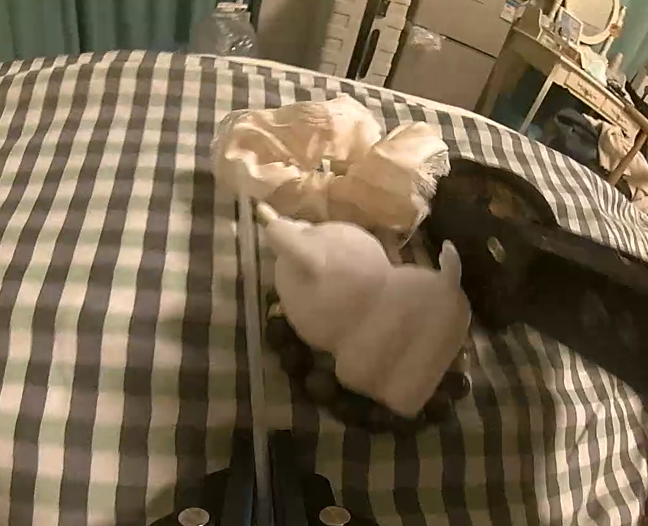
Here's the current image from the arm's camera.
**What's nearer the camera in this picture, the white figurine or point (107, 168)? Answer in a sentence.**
From the camera's viewpoint, the closer of the white figurine and point (107, 168) is the white figurine.

